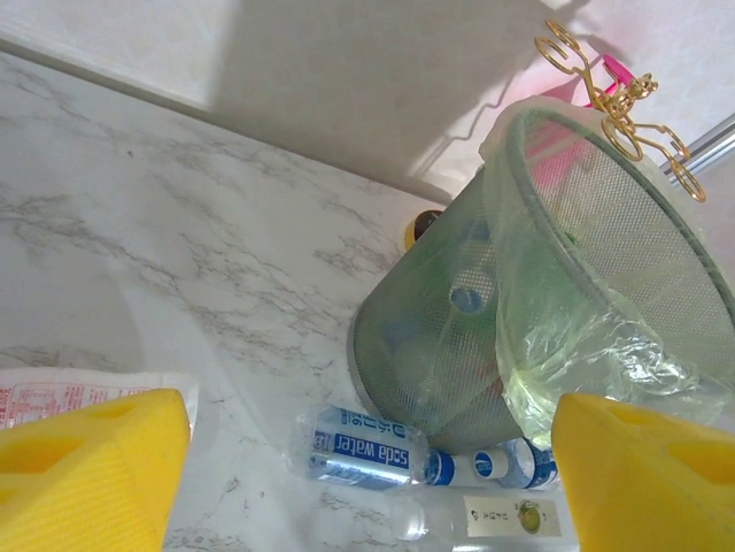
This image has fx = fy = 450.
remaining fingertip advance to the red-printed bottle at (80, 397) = 15 cm
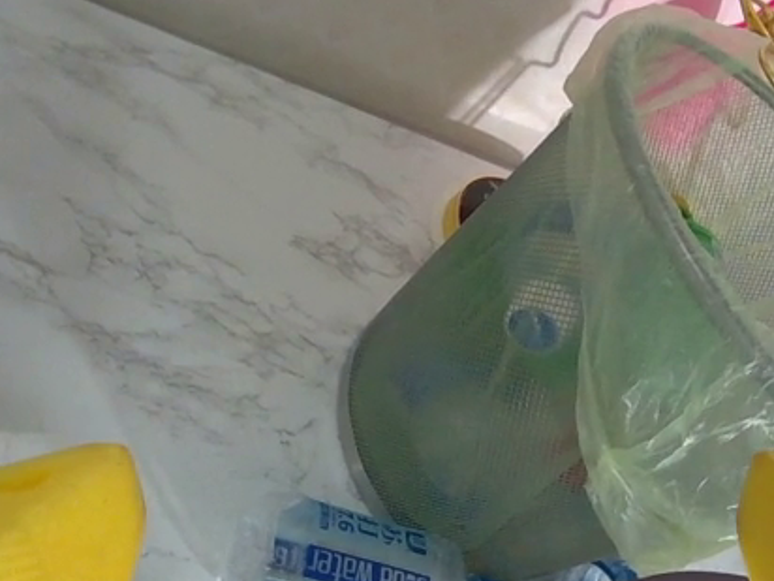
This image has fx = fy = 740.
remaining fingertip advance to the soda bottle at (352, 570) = 18 cm
